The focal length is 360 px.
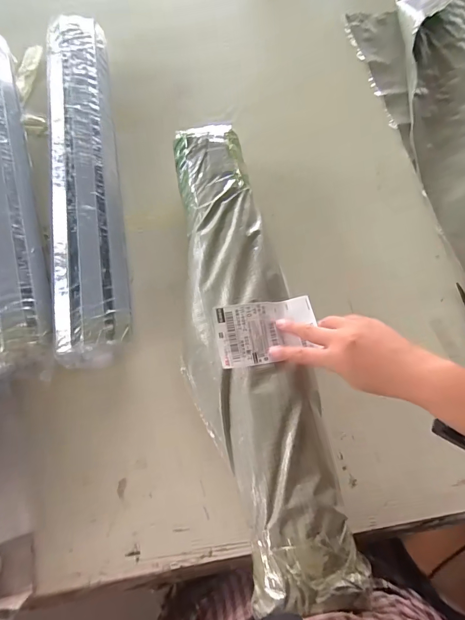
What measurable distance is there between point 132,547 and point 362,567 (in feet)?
0.870

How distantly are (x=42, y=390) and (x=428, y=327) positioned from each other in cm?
54.8

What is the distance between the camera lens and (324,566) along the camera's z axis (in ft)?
1.176

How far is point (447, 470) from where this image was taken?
464mm

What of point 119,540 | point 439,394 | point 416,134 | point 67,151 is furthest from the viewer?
point 416,134

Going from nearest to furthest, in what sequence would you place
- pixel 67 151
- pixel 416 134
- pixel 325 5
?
pixel 67 151 → pixel 416 134 → pixel 325 5

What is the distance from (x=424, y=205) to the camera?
0.591 m

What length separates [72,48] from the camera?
0.607 m

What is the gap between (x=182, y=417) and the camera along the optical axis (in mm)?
486

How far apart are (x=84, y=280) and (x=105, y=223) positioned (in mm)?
92

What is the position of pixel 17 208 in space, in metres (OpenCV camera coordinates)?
(-0.308, -0.146, 0.517)

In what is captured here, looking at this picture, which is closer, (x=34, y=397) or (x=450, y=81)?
(x=34, y=397)

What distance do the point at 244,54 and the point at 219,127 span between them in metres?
0.290

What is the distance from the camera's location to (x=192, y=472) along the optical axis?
465 mm

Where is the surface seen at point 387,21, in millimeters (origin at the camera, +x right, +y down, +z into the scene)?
(335, -625, 781)

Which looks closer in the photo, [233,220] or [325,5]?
[233,220]

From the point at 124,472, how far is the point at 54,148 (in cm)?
48.2

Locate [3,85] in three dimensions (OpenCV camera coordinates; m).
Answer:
(-0.380, -0.374, 0.599)

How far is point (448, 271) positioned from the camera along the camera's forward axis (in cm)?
55.9

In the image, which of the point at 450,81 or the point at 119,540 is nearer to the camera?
the point at 119,540

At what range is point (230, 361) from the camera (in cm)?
41.4

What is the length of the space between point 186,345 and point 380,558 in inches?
16.25

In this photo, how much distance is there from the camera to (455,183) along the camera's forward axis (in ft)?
2.000
